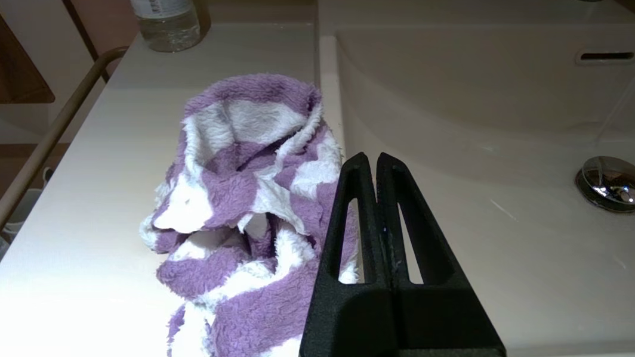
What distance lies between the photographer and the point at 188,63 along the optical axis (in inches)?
18.88

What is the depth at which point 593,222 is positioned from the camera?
0.33 metres

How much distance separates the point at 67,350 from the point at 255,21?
0.46 meters

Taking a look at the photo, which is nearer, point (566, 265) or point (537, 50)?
point (566, 265)

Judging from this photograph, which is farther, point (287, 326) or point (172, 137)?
point (172, 137)

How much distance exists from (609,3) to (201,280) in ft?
1.74

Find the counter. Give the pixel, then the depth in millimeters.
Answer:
(62, 244), 286 millimeters

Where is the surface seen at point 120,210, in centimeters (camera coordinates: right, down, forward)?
(-15.3, 2.5, 30.9)

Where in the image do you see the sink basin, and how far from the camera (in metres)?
(492, 113), 0.428 metres

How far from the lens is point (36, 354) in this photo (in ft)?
0.76

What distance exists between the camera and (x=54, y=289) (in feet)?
0.85

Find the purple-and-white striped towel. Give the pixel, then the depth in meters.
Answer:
[242, 214], 0.173 meters

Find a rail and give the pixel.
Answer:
(28,174)

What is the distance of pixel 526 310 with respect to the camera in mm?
276

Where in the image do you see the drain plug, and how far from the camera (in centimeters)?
(613, 182), 35.3 centimeters

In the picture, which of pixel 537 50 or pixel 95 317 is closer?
pixel 95 317

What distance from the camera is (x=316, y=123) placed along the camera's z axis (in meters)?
0.24

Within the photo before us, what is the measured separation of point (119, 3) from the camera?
0.57m

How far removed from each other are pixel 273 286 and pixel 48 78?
71.0 cm

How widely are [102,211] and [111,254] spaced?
1.78 inches

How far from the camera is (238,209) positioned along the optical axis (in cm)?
17.4

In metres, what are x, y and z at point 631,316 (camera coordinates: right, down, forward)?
(0.231, 0.102, 0.268)
